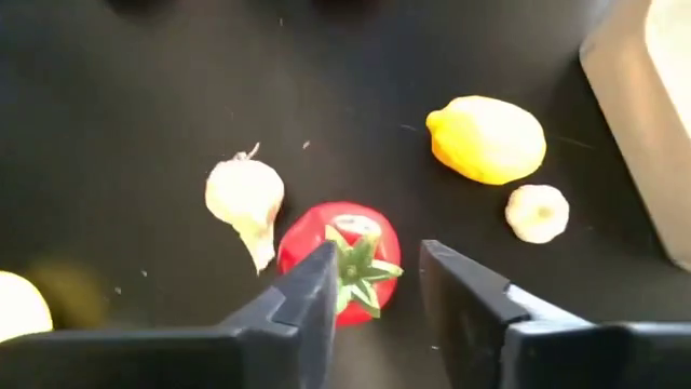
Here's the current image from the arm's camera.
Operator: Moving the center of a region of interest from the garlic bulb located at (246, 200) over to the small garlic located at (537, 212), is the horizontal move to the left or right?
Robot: right
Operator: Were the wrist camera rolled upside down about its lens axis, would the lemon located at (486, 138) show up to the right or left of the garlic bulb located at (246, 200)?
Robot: left
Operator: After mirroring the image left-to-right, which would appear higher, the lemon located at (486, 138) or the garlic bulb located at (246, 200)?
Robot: the lemon
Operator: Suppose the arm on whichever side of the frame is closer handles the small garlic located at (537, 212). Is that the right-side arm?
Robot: yes
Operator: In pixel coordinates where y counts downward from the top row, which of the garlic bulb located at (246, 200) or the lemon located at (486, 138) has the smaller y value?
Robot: the lemon
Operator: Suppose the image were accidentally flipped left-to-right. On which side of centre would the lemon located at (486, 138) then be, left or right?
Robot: left
